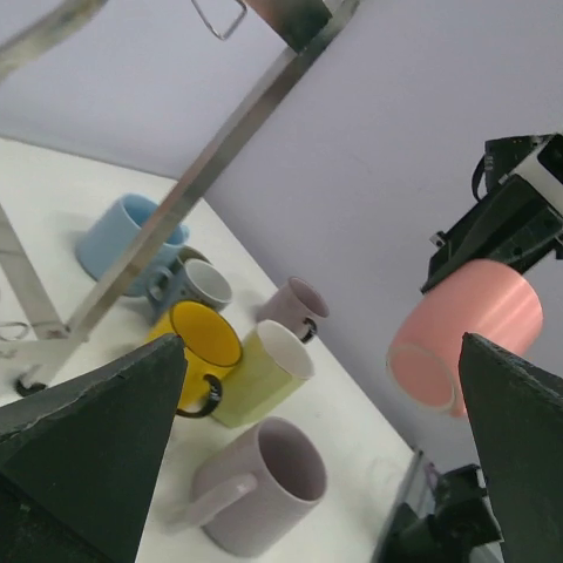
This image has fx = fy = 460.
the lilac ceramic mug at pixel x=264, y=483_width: 12 cm
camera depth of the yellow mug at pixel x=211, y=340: 50 cm
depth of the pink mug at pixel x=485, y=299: 32 cm
